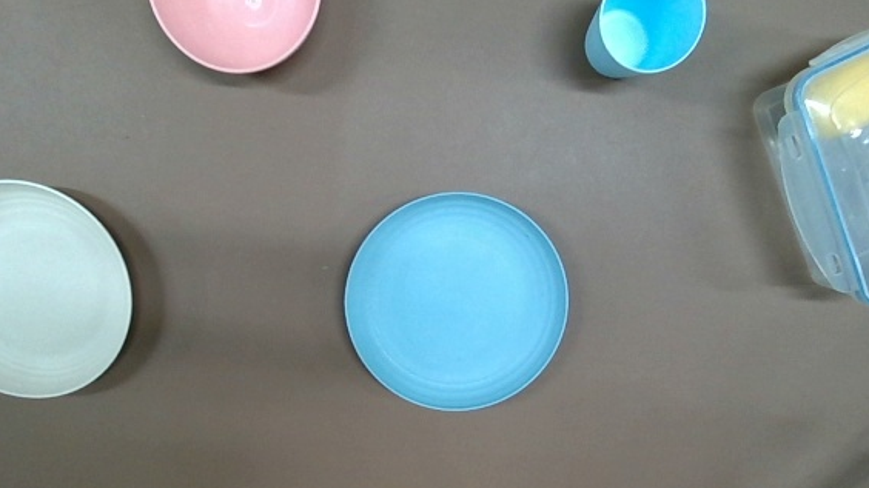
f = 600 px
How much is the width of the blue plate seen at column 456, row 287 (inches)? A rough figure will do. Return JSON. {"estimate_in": 8}
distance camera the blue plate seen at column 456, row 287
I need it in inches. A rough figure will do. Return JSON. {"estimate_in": 22}
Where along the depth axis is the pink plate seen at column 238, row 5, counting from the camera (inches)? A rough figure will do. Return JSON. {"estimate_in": 20}
